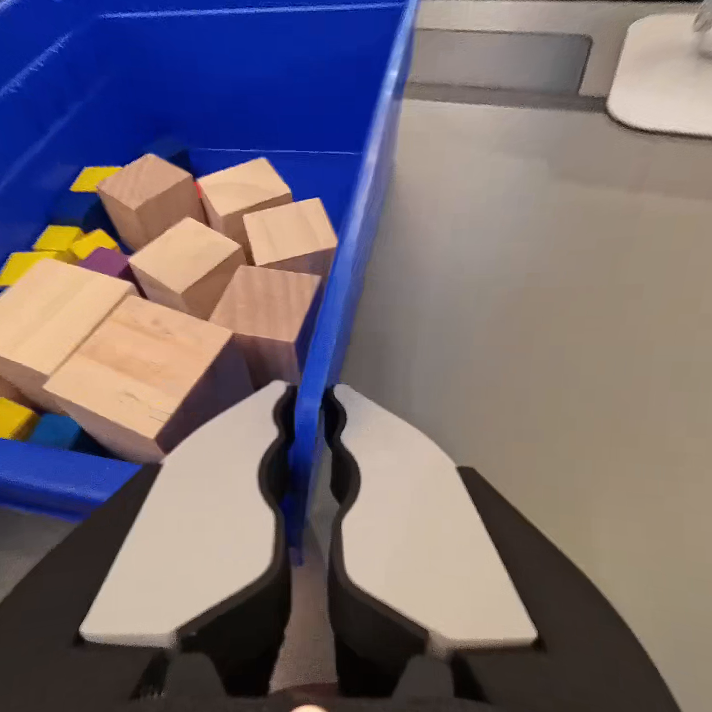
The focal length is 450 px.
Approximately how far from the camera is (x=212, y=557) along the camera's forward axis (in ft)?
0.22

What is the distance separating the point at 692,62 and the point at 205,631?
1.542 feet

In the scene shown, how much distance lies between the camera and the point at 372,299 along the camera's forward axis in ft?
0.82

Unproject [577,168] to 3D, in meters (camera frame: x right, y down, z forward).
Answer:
(0.133, -0.110, 0.315)

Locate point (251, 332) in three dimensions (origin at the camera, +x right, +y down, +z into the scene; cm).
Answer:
(-4.3, -0.7, 18.1)

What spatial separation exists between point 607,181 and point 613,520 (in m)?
0.21

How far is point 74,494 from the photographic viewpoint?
0.12 metres

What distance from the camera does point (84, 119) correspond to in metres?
0.28

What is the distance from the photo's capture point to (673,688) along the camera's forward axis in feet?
0.45

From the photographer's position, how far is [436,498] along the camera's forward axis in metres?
0.09

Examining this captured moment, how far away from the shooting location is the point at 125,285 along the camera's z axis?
0.18 m

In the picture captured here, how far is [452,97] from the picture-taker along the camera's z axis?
379 millimetres

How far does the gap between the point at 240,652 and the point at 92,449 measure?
14.7cm

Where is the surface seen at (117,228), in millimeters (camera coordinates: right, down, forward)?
(-137, -69, 259)

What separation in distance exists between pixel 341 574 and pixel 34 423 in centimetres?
17.3

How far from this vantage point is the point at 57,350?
16.2 centimetres
